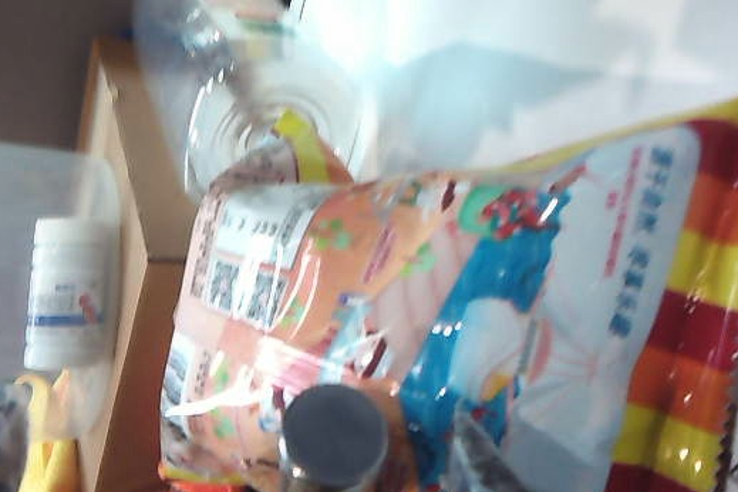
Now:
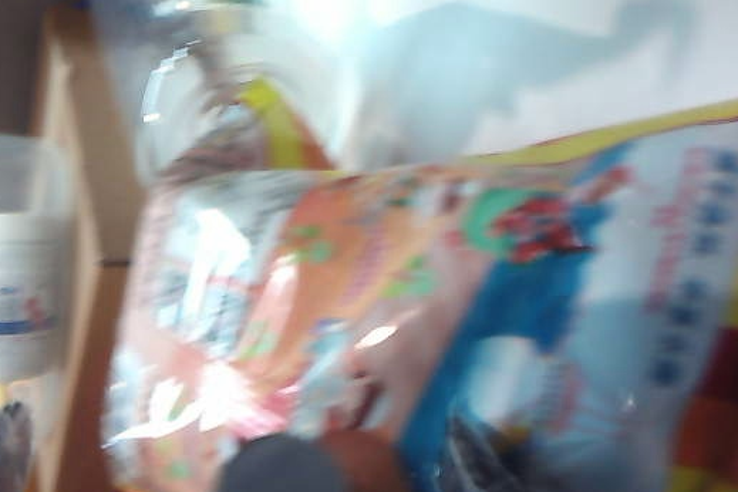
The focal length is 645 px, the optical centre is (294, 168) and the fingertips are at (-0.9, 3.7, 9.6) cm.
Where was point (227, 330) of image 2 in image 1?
[263, 307]
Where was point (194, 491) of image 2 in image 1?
[237, 447]
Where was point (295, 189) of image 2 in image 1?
[321, 193]
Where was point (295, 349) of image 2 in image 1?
[320, 318]
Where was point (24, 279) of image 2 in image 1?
[78, 278]
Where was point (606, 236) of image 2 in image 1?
[570, 217]
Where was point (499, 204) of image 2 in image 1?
[485, 197]
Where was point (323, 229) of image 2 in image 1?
[344, 223]
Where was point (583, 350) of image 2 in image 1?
[554, 308]
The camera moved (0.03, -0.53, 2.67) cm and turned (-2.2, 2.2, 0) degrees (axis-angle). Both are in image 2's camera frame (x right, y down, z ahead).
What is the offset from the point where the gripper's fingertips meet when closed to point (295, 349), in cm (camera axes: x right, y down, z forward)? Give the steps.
In image 1: (320, 318)
Lens distortion: small
With the camera's turn undone = (320, 318) rotated by (2.2, -2.2, 0) degrees = (295, 292)
Disparity in y = 292 - 349 = -57 px
Pixels from centre = 292 - 168 = 124 px
Depth = (focal length * move down - pixels from centre * move ahead) / disparity = (645 * (-0.53) - 124 * 2.67) / (-57) = (-341.85 - 331.08) / (-57) = -672.93 / (-57) = 11.8 cm
Right of the camera = (x - centre x) * depth / focal length = (295 - 294) * 11.8 / 645 = 0.0 cm
Down from the camera = (y - centre y) * depth / focal length = (349 - 168) * 11.8 / 645 = 3.3 cm
From the fingertips = (right, down, depth) - fingertips = (0.0, 3.3, 11.8) - (-0.9, 3.7, 9.6) = (0.9, -0.4, 2.2) cm
Would the fingertips close on that exact spot? no
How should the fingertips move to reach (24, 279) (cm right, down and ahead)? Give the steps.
In image 1: (78, 278)
Lens distortion: small
With the camera's turn undone = (78, 278) rotated by (2.2, -2.2, 0) degrees = (51, 254)
Disparity in x = 51 - 24 = 27 px
Pixels from centre = 51 - 294 = -243 px
Depth = (focal length * move right - pixels from centre * move ahead) / disparity = (645 * 0.03 - (-243) * 2.67) / 27 = (19.35 - (-648.81)) / 27 = 668.16 / 27 = 24.7 cm
Right of the camera = (x - centre x) * depth / focal length = (24 - 294) * 24.7 / 645 = -10.3 cm
Down from the camera = (y - centre y) * depth / focal length = (279 - 168) * 24.7 / 645 = 4.3 cm
From the fingertips = (right, down, depth) - fingertips = (-10.3, 4.3, 24.7) - (-0.9, 3.7, 9.6) = (-9.4, 0.6, 15.1) cm
Would the fingertips close on that exact spot? no
